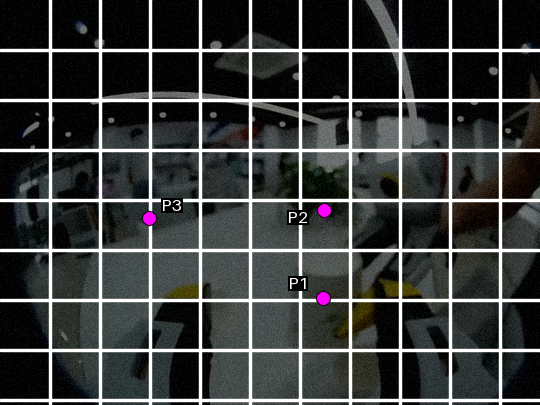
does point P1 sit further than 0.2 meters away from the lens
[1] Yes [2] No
[2]
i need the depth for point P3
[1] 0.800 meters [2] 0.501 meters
[1]
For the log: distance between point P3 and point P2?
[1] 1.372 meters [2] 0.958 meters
[2]
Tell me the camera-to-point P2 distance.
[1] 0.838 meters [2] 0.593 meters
[1]
